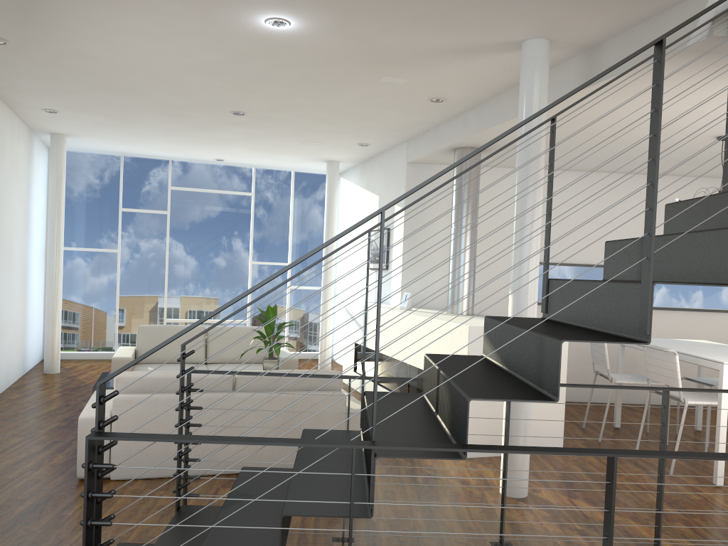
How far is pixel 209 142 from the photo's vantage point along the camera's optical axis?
640 cm

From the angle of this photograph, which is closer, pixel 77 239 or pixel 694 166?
pixel 694 166

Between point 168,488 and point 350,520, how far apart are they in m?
1.94

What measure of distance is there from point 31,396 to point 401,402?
4.11 m

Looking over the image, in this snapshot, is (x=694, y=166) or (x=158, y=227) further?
(x=158, y=227)

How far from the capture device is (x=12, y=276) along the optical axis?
5.61 meters

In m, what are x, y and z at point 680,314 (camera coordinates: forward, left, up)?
(6.06, -3.04, -0.24)

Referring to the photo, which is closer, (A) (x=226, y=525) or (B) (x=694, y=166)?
(A) (x=226, y=525)

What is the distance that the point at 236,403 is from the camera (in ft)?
11.5

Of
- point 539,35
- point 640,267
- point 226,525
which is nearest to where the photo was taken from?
point 226,525

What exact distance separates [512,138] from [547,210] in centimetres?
226

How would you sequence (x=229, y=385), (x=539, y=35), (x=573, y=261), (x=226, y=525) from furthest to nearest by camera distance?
(x=573, y=261) → (x=229, y=385) → (x=539, y=35) → (x=226, y=525)

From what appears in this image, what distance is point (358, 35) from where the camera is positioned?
10.9 feet

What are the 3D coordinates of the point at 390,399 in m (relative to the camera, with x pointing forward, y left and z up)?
(2.45, -0.10, -0.43)

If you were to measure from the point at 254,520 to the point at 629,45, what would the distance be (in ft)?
9.05

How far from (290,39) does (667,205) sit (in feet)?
6.90

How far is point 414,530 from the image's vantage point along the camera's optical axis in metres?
2.86

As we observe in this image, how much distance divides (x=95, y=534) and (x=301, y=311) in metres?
6.52

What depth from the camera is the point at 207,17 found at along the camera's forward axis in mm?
3170

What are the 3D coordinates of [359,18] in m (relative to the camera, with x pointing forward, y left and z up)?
(3.10, 0.02, 1.33)

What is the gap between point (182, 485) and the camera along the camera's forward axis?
8.43 ft

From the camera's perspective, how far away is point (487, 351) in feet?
8.35

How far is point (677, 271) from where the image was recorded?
2051 millimetres
